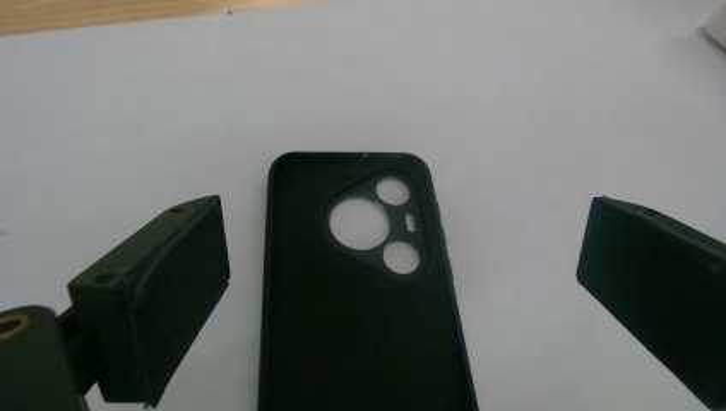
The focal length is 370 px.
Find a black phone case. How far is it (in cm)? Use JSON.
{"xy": [363, 350], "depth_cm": 14.9}
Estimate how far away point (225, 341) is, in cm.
14.6
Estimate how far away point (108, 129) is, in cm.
19.1
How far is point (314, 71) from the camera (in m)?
0.234
